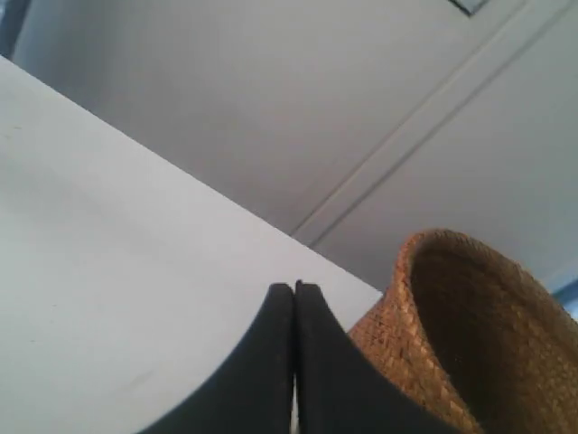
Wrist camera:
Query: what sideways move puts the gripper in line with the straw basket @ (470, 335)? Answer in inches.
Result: 7.8in right
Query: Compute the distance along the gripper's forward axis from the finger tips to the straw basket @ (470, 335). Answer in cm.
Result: 30.5cm
